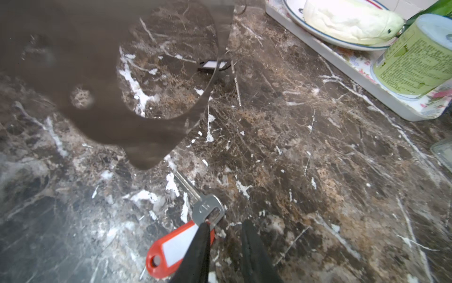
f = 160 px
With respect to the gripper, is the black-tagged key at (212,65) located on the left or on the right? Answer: Left.
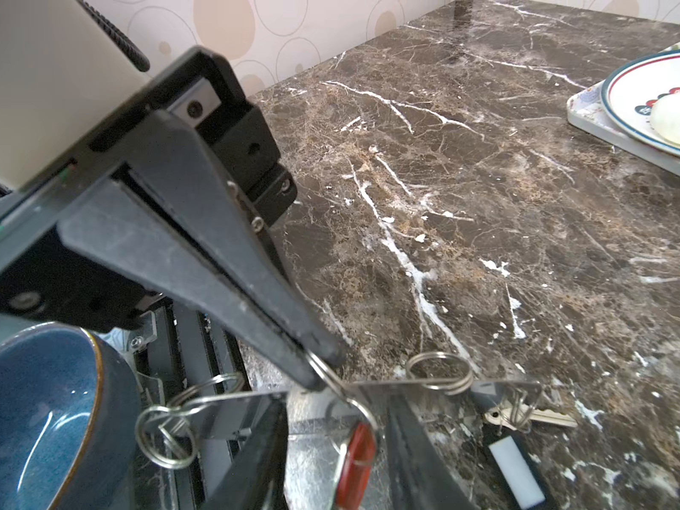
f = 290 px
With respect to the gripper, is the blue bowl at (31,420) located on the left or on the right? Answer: Left.
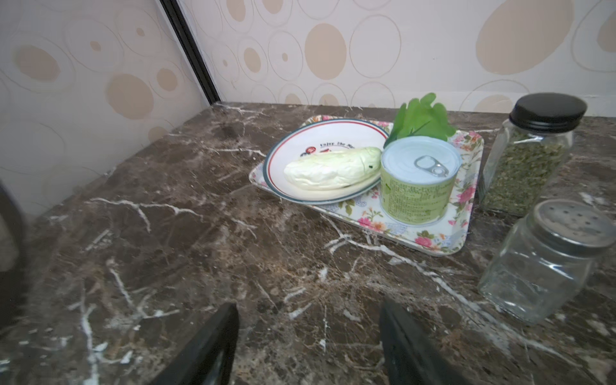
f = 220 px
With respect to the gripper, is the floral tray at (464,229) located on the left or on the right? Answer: Right.
